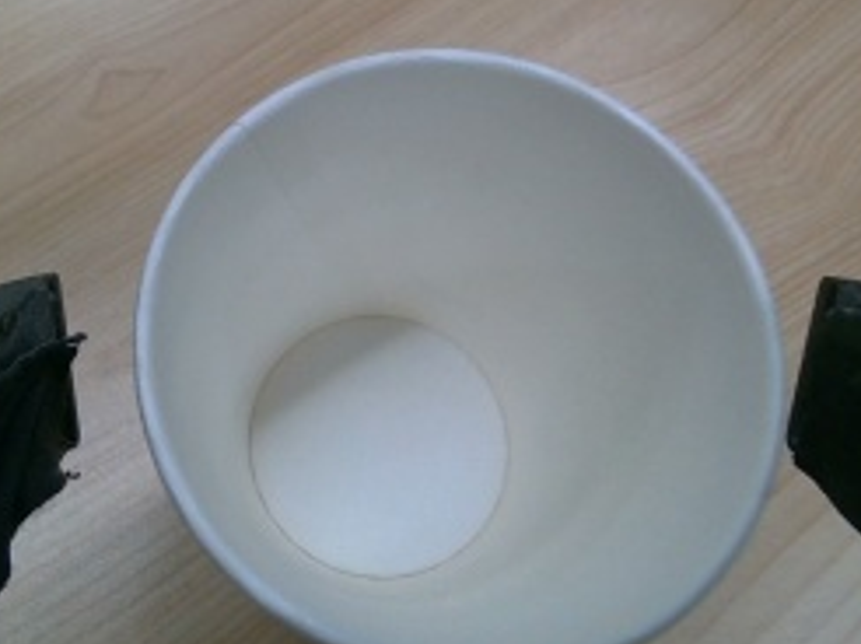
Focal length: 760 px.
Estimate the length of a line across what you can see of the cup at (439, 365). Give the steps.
True size ≈ 6.6 cm
Endpoints: (138, 365), (782, 365)
Size in pixels = 782 - 138 = 644 px
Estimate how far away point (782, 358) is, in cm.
7.7
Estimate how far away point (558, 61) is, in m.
0.20
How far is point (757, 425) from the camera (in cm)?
7.6
